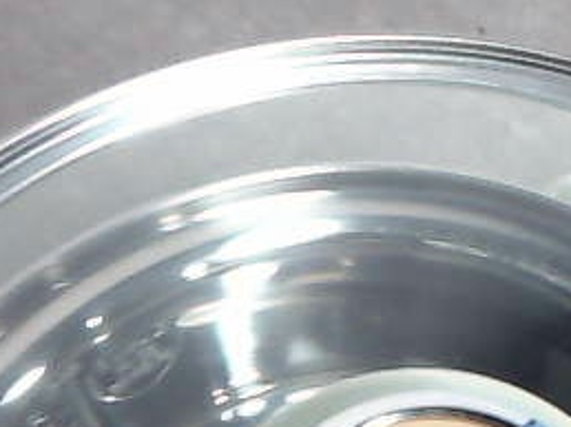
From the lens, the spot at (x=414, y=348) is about 0.191 m away.
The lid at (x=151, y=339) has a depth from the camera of 0.188 m.
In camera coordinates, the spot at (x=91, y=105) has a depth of 0.185 m.
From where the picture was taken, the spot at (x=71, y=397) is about 0.185 m away.
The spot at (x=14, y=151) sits 0.183 m from the camera.
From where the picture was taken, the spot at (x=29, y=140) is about 0.183 m away.
